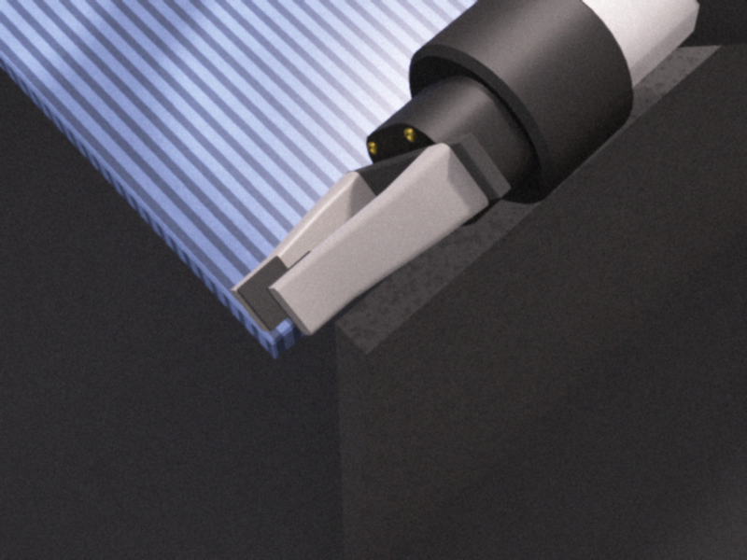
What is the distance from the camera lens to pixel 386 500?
83.4cm

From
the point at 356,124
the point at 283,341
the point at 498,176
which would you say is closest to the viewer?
the point at 498,176

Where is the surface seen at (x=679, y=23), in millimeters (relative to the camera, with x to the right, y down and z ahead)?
(116, -98, 412)

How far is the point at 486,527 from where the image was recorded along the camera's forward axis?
1.242 metres

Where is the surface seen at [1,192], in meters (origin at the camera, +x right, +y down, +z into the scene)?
(-0.481, -0.113, 1.400)

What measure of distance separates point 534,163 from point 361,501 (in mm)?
419

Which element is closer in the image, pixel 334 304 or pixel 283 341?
pixel 334 304

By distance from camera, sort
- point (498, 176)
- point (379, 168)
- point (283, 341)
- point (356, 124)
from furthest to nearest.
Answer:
point (356, 124) → point (283, 341) → point (379, 168) → point (498, 176)

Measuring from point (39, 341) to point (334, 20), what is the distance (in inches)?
28.15

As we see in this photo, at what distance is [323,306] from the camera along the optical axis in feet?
1.145

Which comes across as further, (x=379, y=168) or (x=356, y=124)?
(x=356, y=124)

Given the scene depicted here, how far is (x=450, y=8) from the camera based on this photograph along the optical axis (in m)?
0.780

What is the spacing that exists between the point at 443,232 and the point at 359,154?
0.390m

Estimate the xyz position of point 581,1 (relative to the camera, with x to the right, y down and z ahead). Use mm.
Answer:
(74, -99, 386)

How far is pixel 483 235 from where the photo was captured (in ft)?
1.609

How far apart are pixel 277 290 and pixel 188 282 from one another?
40.59 inches

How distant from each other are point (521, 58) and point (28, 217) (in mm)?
1126

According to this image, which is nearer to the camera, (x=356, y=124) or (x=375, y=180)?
(x=375, y=180)

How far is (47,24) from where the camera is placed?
0.768 m

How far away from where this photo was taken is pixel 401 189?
0.344 metres

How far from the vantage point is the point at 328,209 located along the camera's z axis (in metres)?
0.414

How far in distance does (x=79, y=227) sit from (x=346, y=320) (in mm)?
983

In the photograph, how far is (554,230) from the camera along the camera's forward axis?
56.2 cm
